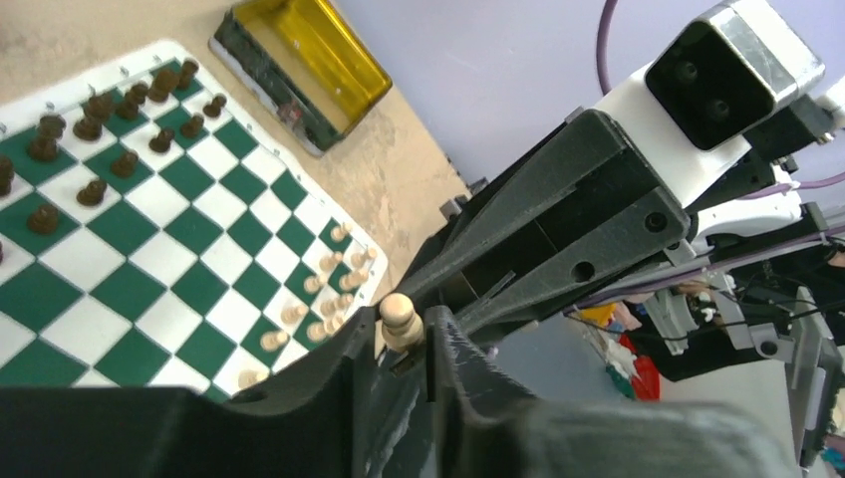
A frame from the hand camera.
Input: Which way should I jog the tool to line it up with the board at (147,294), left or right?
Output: left
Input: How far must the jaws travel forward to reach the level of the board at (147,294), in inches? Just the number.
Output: 4.4
